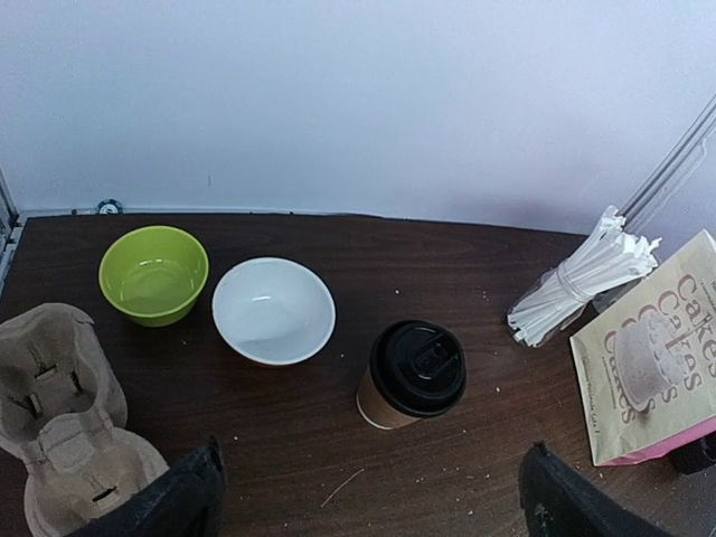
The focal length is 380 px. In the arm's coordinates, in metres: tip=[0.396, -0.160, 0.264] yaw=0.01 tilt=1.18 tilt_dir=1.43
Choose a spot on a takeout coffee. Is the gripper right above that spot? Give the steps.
Takeout coffee: pixel (414, 379)
Spot straight below the gripper: (279, 522)
Error right in the picture ≈ 0.085 m
Error up in the picture ≈ 0.110 m
Picture right, in the arm's axes = (cos(yaw), sin(yaw)) = (cos(0.01), sin(0.01)) = (1.000, 0.010)
Picture up, in the arm's axes = (-sin(yaw), cos(yaw)) = (-0.010, 1.000)
Move = error right · picture right + error up · picture up = 0.085 · (1.000, 0.010) + 0.110 · (-0.010, 1.000) = (0.084, 0.111) m
Target = tip + move = (0.396, -0.160) + (0.084, 0.111) = (0.480, -0.049) m
Distance to move = √(0.084² + 0.111²) = 0.139 m
Lined up (within 0.02 m)? 0.139 ≥ 0.02, so no
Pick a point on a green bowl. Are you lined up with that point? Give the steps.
Green bowl: pixel (154, 267)
Spot straight below the gripper: (279, 522)
Error right in the picture ≈ -0.173 m
Error up in the picture ≈ 0.227 m
Picture right, in the arm's axes = (cos(yaw), sin(yaw)) = (cos(0.01), sin(0.01)) = (1.000, 0.010)
Picture up, in the arm's axes = (-sin(yaw), cos(yaw)) = (-0.010, 1.000)
Move = error right · picture right + error up · picture up = -0.173 · (1.000, 0.010) + 0.227 · (-0.010, 1.000) = (-0.175, 0.225) m
Target = tip + move = (0.396, -0.160) + (-0.175, 0.225) = (0.221, 0.065) m
Distance to move = √((-0.175)² + 0.225²) = 0.285 m
Lined up (within 0.02 m)? 0.285 ≥ 0.02, so no
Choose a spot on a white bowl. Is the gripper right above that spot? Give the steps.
White bowl: pixel (274, 310)
Spot straight below the gripper: (279, 522)
Error right in the picture ≈ -0.032 m
Error up in the picture ≈ 0.203 m
Picture right, in the arm's axes = (cos(yaw), sin(yaw)) = (cos(0.01), sin(0.01)) = (1.000, 0.010)
Picture up, in the arm's axes = (-sin(yaw), cos(yaw)) = (-0.010, 1.000)
Move = error right · picture right + error up · picture up = -0.032 · (1.000, 0.010) + 0.203 · (-0.010, 1.000) = (-0.034, 0.203) m
Target = tip + move = (0.396, -0.160) + (-0.034, 0.203) = (0.362, 0.043) m
Distance to move = √((-0.034)² + 0.203²) = 0.206 m
Lined up (within 0.02 m)? 0.206 ≥ 0.02, so no
